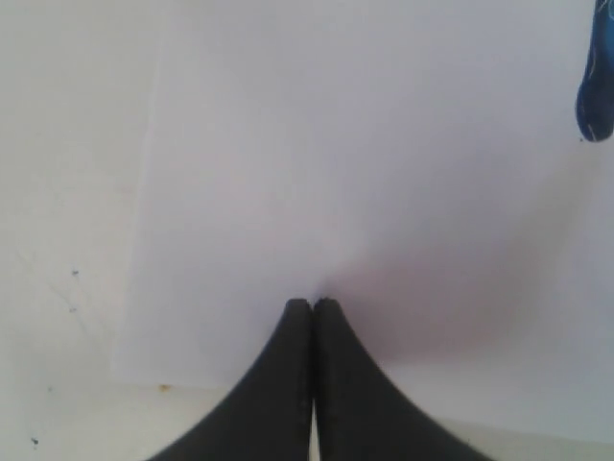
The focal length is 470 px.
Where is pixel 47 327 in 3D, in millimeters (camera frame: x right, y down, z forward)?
(-65, 30, 120)

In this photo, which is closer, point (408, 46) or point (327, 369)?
point (327, 369)

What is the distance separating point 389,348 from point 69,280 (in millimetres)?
85

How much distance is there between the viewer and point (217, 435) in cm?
6.4

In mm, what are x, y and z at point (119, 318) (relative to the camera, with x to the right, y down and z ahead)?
(-48, 28, 121)

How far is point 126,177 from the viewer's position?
123 mm

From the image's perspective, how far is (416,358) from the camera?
0.425ft

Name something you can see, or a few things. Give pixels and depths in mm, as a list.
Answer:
- blue blob (595,96): 137 mm
- paper (336,144): 128 mm

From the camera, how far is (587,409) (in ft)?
0.442

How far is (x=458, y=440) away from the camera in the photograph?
0.064m

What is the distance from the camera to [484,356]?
0.132 meters

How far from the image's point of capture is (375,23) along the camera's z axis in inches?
5.18

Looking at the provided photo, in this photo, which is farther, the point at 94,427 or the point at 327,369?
the point at 94,427

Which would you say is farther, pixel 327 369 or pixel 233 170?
pixel 233 170

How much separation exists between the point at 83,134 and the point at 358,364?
0.089 metres

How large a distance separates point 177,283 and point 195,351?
18 mm

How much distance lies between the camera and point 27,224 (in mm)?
120

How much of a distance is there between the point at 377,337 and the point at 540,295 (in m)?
0.048
